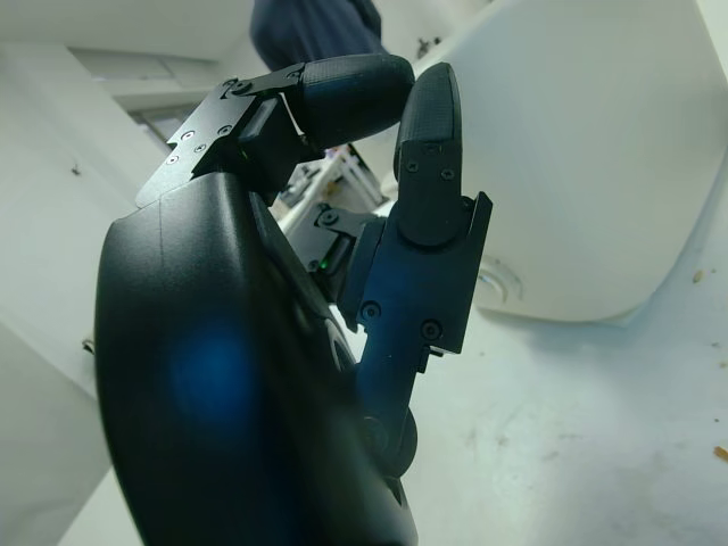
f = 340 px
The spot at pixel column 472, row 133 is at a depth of 0.126 meters.
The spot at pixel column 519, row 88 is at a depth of 0.116 meters.
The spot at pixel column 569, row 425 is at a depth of 0.141 meters.
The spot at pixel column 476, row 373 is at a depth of 0.191 meters.
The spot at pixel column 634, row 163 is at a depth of 0.133 meters.
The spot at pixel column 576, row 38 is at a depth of 0.114 meters.
